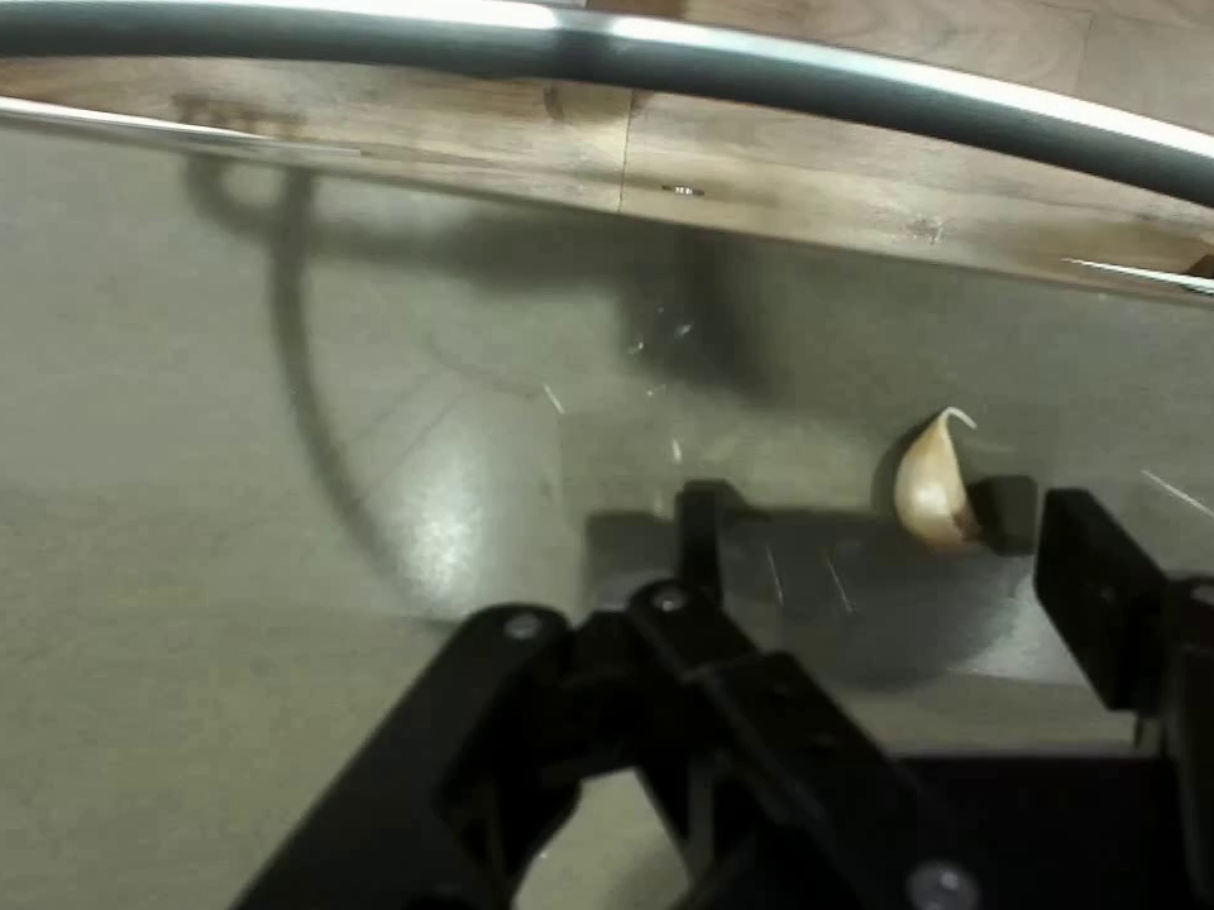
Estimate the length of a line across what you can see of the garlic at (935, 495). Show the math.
Real size: about 2.5 cm
Edges: (934, 418), (937, 549)
Size in pixels = sqrt((937 - 934)^2 + (549 - 418)^2) = 131 px
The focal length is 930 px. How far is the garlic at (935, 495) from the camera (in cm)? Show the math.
Distance from the camera = focal length * real size / size in pixels = 930 * 2.5 / 131 = 17.7 cm
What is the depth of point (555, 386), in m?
0.164
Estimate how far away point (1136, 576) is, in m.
0.132
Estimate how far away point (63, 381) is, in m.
0.158
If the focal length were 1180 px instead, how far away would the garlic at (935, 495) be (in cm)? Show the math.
Distance from the camera = focal length * real size / size in pixels = 1180 * 2.5 / 131 = 22.5 cm
